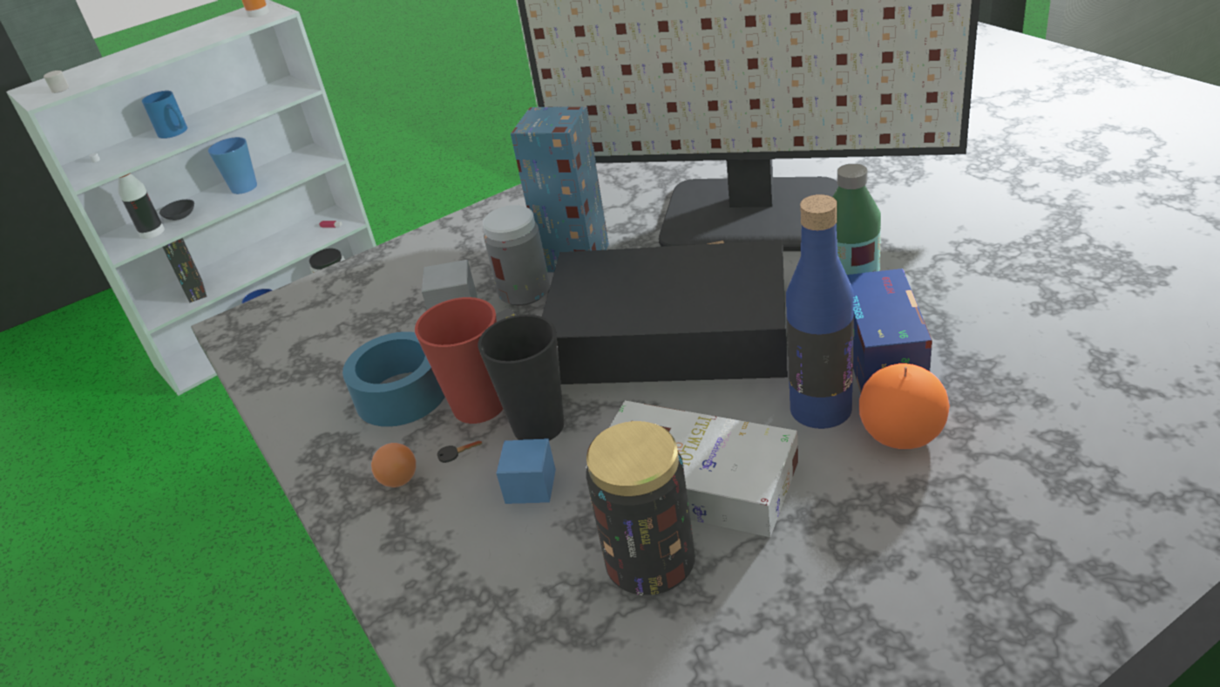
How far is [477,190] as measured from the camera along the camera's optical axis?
2.910 m

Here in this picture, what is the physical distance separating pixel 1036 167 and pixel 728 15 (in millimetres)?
467

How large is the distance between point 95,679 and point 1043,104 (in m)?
1.774

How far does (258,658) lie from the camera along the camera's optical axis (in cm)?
167.9

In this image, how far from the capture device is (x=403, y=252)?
132.8 centimetres

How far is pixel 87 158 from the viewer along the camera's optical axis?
6.941ft

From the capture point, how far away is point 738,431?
2.976 feet

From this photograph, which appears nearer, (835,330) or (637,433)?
(637,433)

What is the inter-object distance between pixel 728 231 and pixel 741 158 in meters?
0.091

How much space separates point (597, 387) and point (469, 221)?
428 mm

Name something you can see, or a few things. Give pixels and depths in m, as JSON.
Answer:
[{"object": "cup", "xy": [526, 377], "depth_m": 0.929}]

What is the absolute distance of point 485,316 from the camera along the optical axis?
3.326 ft

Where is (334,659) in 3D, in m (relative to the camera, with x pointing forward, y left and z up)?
(1.656, 0.461, -0.528)

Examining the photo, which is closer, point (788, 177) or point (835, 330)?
point (835, 330)

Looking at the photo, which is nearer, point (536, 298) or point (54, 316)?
point (536, 298)

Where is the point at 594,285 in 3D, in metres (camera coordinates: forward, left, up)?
(1.086, 0.017, 0.063)

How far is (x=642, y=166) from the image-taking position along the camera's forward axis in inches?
56.20

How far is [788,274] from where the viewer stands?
45.84 inches
